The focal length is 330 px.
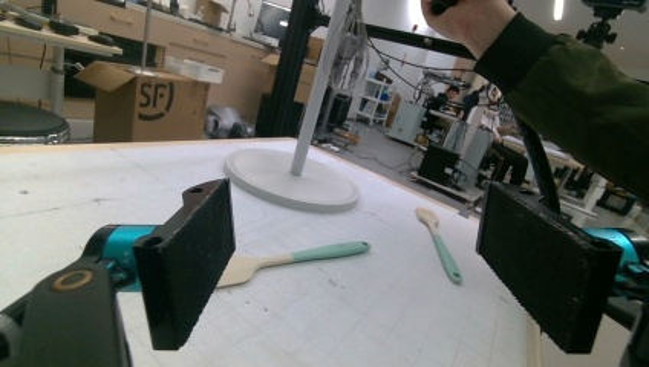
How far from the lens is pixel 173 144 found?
1.674 feet

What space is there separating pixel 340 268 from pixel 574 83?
0.985ft

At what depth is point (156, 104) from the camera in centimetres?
171.1

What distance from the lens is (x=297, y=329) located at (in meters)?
0.233

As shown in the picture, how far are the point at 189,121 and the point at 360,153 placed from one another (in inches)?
83.59

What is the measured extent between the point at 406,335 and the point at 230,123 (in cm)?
247.8

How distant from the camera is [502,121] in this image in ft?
11.001

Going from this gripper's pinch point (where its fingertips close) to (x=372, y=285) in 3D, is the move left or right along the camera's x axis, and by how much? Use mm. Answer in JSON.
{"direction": "right", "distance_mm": 35}

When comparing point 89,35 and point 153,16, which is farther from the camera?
point 153,16

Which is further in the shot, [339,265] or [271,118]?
[271,118]

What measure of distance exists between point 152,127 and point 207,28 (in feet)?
4.682

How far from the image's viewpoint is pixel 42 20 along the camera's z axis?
1.253 metres

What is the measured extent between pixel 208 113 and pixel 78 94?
821 mm

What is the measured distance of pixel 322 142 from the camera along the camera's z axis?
360.2 cm

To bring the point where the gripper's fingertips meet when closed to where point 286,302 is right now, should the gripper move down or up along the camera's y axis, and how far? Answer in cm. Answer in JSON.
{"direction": "down", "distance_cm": 8.4}

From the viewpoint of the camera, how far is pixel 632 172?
321 mm

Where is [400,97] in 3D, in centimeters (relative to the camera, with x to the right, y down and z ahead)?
(112.0, -128.1, 494.0)

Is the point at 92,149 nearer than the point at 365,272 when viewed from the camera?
No

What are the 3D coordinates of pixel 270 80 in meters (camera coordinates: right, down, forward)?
(-0.542, -1.020, 3.292)

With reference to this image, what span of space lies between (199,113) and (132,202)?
6.023 feet

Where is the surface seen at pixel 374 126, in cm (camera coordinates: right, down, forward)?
(76.1, -88.1, 513.9)

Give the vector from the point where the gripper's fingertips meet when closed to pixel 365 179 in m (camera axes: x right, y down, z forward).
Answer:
(0.067, -0.014, 0.521)

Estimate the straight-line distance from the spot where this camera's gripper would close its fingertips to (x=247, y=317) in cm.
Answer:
15.9

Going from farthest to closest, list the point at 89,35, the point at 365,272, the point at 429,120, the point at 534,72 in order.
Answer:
the point at 429,120
the point at 89,35
the point at 534,72
the point at 365,272

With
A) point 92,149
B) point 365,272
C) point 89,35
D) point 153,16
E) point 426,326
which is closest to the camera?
point 426,326

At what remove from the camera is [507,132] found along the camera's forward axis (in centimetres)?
334.1

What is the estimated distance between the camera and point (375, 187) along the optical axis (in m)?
0.611
